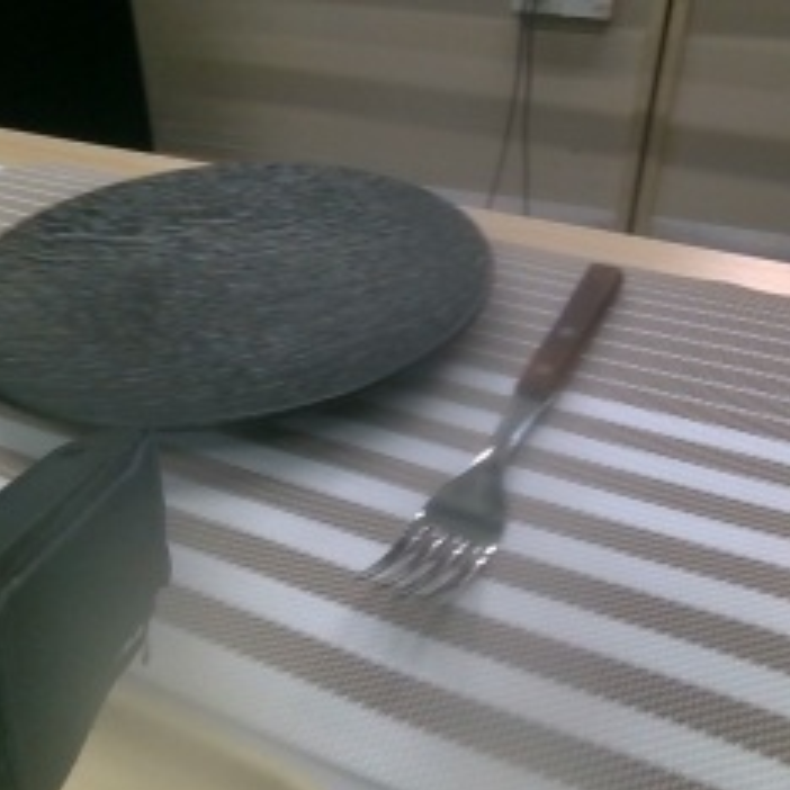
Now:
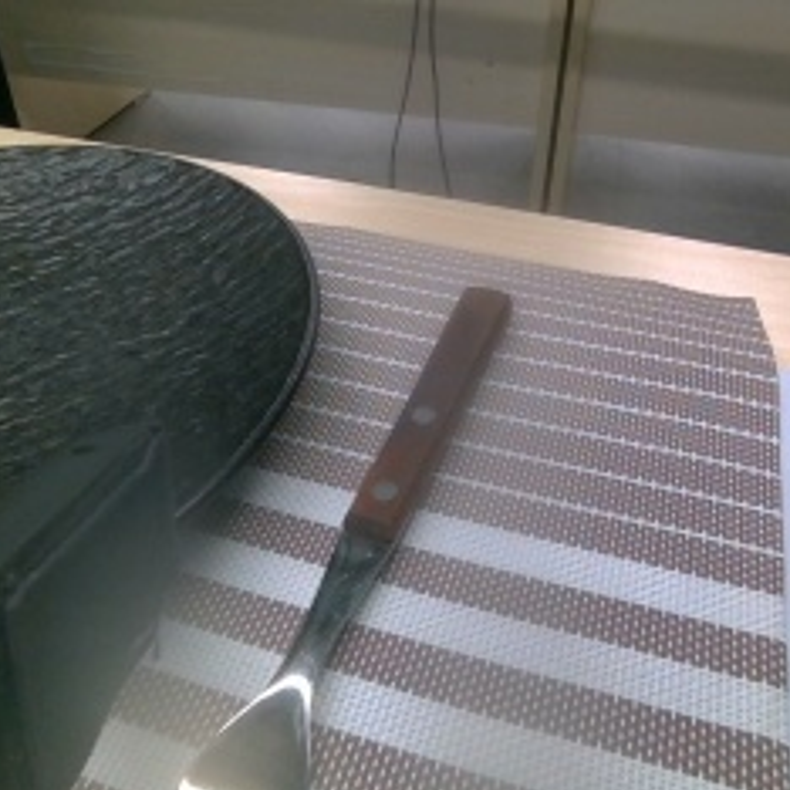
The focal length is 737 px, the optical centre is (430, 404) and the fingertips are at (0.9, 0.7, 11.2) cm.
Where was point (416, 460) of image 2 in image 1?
[562, 356]
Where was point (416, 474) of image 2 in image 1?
[562, 365]
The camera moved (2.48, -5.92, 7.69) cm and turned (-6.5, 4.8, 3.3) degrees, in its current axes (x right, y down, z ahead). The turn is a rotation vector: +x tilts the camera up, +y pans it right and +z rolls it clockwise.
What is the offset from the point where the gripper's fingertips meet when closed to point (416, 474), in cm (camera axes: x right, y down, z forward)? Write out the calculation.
Same point in image 1: (562, 365)
Lens distortion: small
With the camera's turn undone = (562, 365) rotated by (6.5, -4.8, -3.3) degrees = (495, 275)
Shift in y = 275 − 474 = -199 px
Pixels from centre = 275 − 404 = -129 px
Depth = (focal length × move down − pixels from centre × move ahead) / shift = (737 × (-5.92) − (-129) × 7.69) / (-199) = (-4363.04 − (-992.01)) / (-199) = -3371.03 / (-199) = 16.9 cm
Right of the camera = (x − centre x) × depth / focal length = (416 − 430) × 16.9 / 737 = -0.3 cm
Down from the camera = (y − centre y) × depth / focal length = (474 − 404) × 16.9 / 737 = 1.6 cm
From the fingertips = (right, down, depth) − fingertips = (-0.3, 1.6, 16.9) − (0.9, 0.7, 11.2) = (-1.2, 0.9, 5.7) cm
Between the fingers? no
